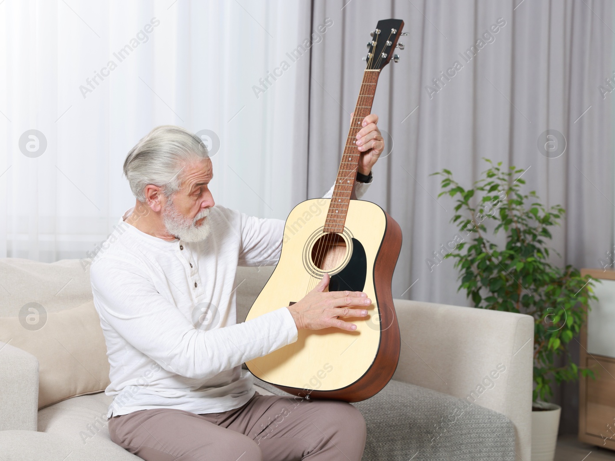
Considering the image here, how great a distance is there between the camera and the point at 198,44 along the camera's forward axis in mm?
2243

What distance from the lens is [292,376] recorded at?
1.16 m

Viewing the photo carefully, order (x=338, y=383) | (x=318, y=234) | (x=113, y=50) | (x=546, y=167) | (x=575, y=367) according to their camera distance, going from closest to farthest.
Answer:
(x=338, y=383) < (x=318, y=234) < (x=113, y=50) < (x=575, y=367) < (x=546, y=167)

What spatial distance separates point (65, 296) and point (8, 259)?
8.2 inches

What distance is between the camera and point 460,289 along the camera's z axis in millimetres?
2535

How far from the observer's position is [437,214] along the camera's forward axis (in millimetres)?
2739

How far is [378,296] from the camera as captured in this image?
3.81 ft

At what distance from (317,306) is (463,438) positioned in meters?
0.73

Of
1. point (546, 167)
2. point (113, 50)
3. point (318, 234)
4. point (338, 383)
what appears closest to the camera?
point (338, 383)

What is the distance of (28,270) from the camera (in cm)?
163

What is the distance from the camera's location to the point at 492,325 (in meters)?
1.71

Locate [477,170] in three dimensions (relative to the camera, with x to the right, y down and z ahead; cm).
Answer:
(87, -31, 288)

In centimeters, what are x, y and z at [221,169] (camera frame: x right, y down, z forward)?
(-35, -25, 229)

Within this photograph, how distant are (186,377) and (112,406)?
21cm

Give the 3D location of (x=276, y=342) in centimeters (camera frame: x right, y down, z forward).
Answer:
(-6, 22, 110)

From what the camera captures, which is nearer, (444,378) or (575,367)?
(444,378)

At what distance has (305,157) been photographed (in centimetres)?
243

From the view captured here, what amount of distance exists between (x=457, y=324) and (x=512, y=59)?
1.78 metres

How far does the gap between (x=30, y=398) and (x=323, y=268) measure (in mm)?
711

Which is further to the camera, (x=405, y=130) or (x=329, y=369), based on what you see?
(x=405, y=130)

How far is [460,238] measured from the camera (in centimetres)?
278

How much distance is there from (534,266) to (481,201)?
1.74 feet

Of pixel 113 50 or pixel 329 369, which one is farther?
pixel 113 50
